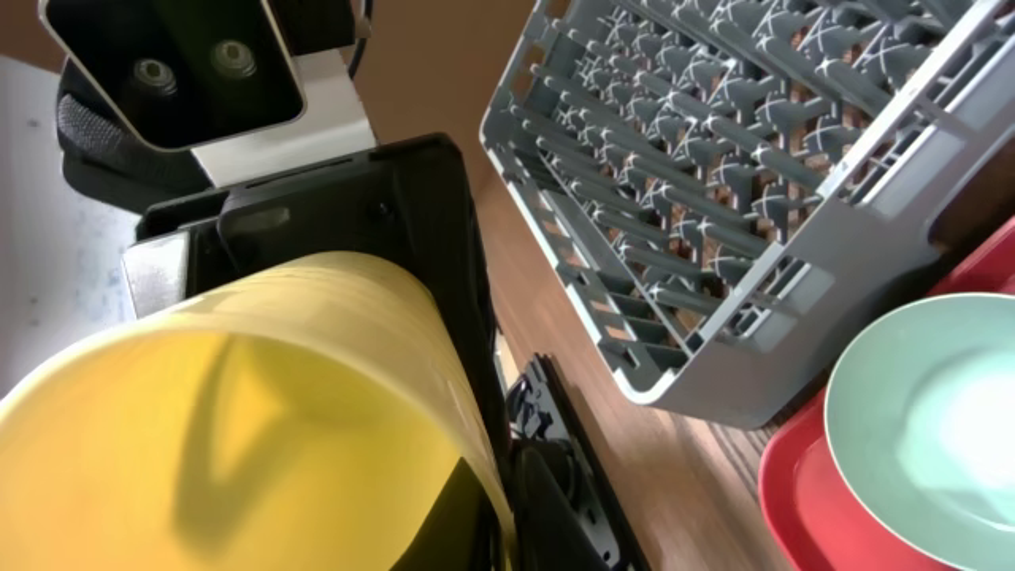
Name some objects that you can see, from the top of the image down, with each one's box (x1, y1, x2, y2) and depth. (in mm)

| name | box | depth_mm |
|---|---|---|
| gray plastic dish rack | [481, 0, 1015, 428] | 428 |
| red tray | [758, 217, 1015, 571] | 315 |
| light green plate | [825, 293, 1015, 571] | 273 |

